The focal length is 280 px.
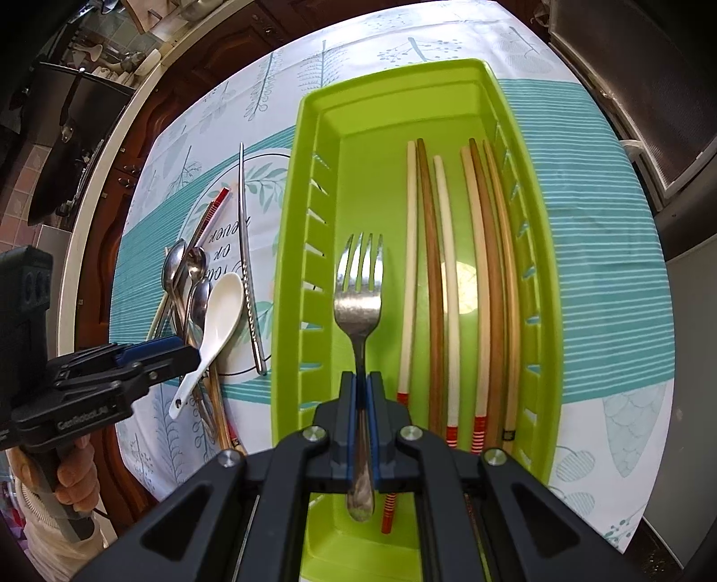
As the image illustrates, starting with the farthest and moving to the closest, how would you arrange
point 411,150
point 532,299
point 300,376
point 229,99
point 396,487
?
point 229,99 → point 411,150 → point 300,376 → point 532,299 → point 396,487

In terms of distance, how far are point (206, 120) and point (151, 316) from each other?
286 millimetres

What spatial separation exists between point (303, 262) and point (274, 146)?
151 millimetres

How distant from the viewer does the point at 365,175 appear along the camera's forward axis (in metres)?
0.163

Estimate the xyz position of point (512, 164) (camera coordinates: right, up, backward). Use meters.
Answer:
(0.072, 0.069, -0.102)

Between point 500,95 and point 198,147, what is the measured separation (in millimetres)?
353

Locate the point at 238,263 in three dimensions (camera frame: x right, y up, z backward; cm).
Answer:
(-9.6, 3.6, -20.0)

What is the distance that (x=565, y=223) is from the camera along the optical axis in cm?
11.6

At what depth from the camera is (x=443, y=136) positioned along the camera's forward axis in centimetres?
14.5

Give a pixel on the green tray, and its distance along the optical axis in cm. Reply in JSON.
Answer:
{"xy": [305, 233], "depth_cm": 13.8}

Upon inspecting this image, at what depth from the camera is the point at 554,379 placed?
0.075 metres

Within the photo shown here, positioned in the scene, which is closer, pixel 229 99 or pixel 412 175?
pixel 412 175

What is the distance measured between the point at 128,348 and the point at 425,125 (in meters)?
0.264

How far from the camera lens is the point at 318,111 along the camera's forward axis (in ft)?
0.480

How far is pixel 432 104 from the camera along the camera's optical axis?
13.7 cm

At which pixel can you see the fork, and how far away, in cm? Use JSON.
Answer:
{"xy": [358, 290], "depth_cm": 12.0}

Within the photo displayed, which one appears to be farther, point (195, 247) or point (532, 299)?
point (195, 247)

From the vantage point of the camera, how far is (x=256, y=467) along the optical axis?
0.067 m

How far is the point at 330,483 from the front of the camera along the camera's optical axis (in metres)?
0.066
